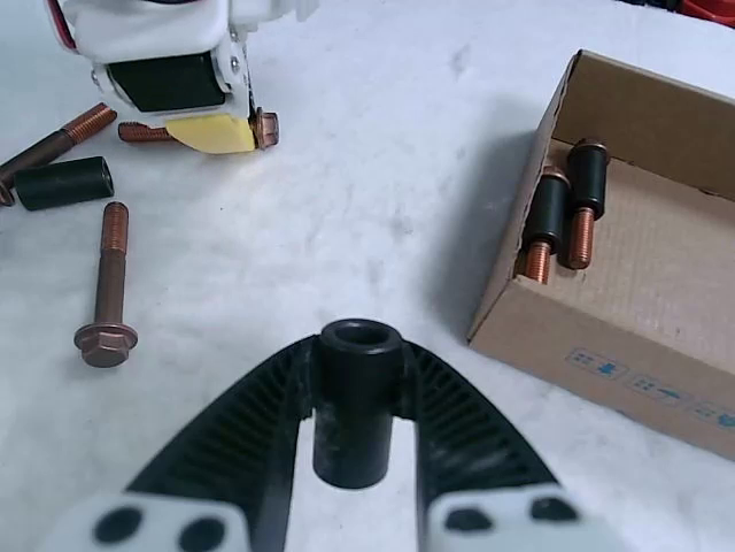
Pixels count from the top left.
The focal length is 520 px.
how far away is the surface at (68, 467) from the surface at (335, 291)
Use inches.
My estimate is 4 inches.

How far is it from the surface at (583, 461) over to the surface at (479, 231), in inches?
~4 inches

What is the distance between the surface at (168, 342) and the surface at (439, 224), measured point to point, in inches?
Roughly 5 inches.

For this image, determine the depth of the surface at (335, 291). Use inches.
I'd estimate 8 inches.

